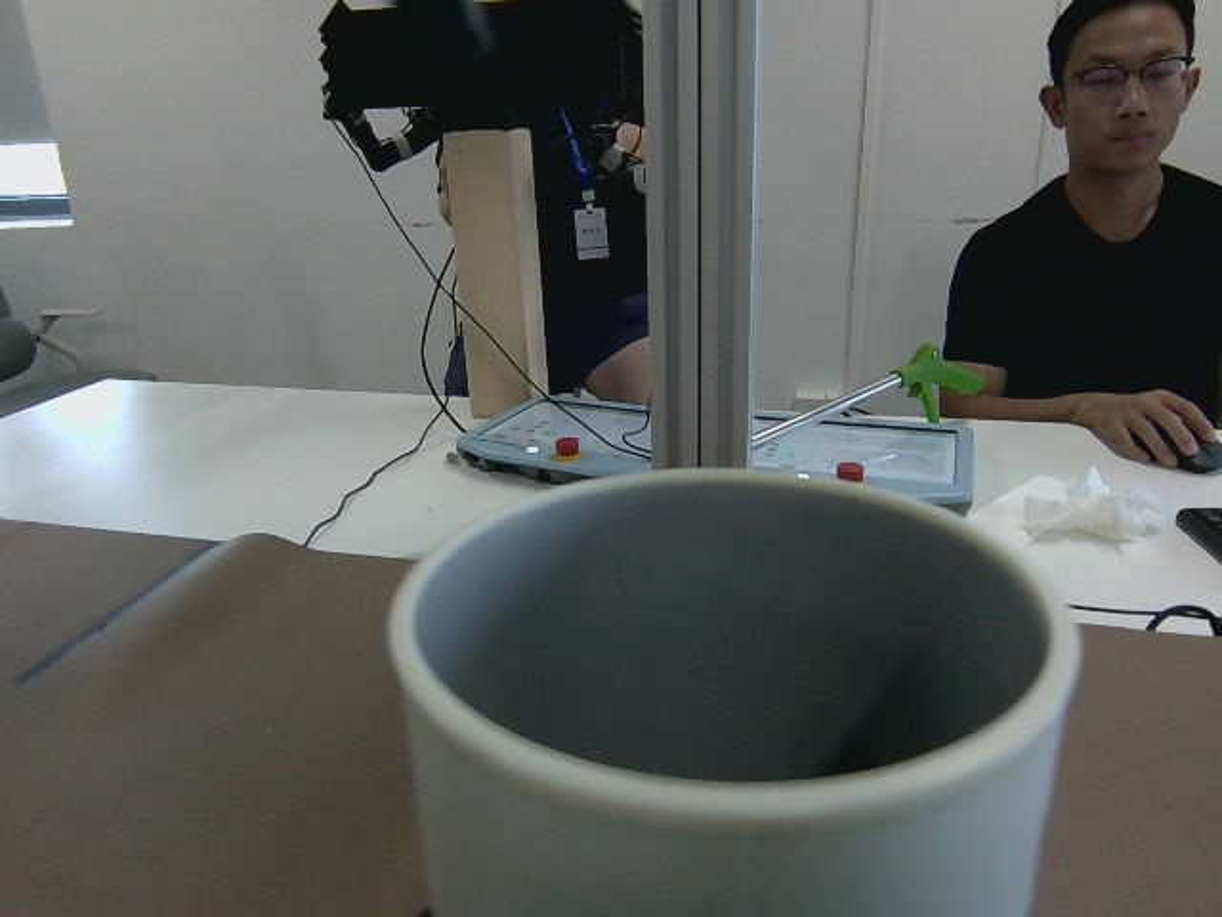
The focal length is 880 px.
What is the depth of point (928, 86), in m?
2.135
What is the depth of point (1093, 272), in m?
1.292
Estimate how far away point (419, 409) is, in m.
1.320
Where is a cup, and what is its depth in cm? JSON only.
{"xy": [701, 692], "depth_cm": 14.5}
